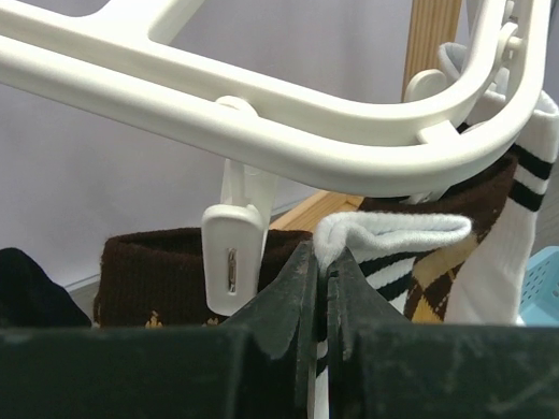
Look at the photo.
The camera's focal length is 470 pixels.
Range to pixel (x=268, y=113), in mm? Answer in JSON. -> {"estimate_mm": 102}
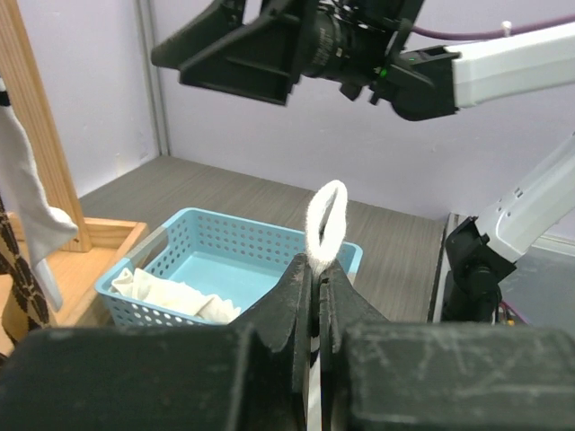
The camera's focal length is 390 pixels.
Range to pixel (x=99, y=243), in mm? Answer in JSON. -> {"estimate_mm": 666}
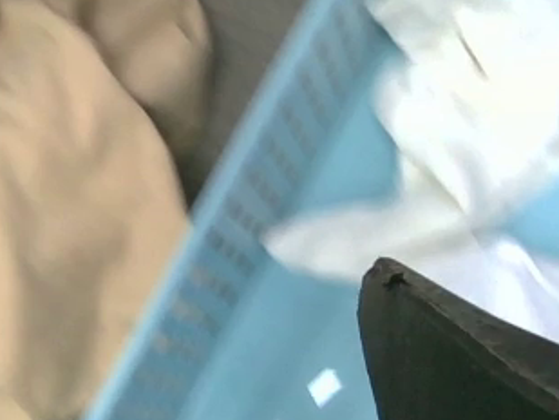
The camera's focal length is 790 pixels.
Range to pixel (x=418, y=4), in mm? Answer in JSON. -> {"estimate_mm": 342}
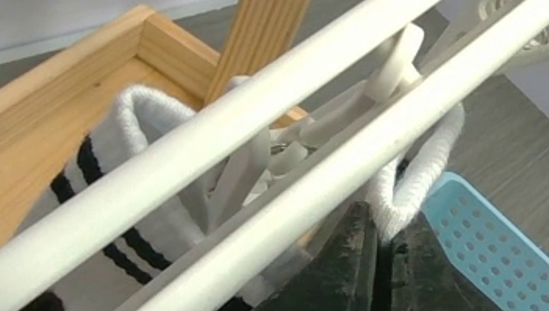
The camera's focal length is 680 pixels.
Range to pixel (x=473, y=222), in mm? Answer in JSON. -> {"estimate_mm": 550}
